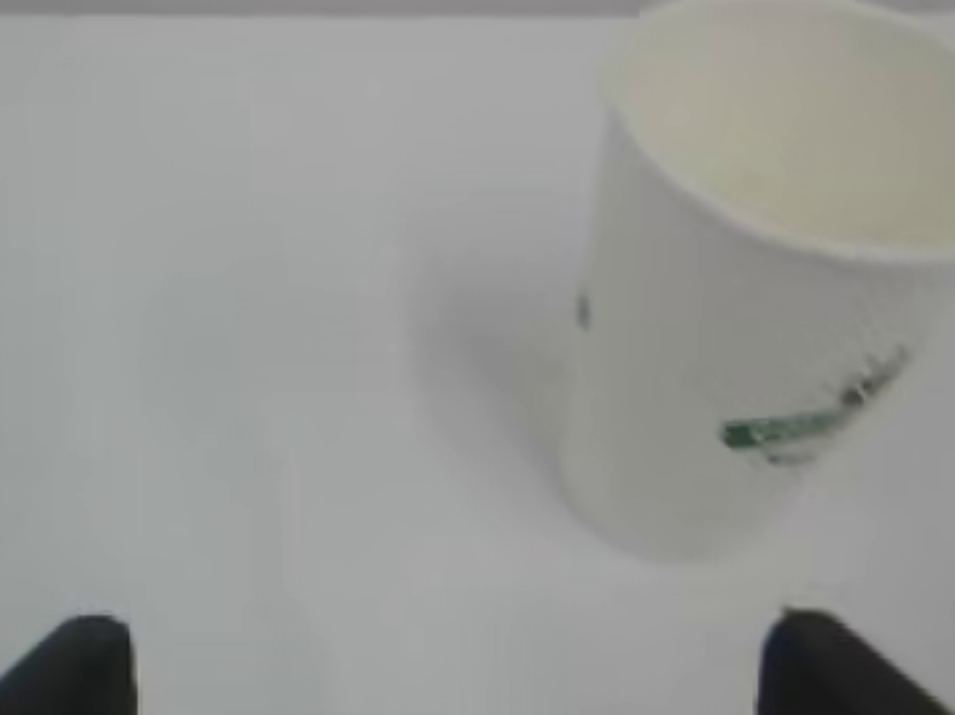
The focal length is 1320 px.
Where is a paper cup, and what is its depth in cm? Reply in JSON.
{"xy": [772, 273], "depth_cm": 23.2}
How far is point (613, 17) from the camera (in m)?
0.519
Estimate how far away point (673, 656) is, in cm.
29.8
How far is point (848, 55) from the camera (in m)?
0.287
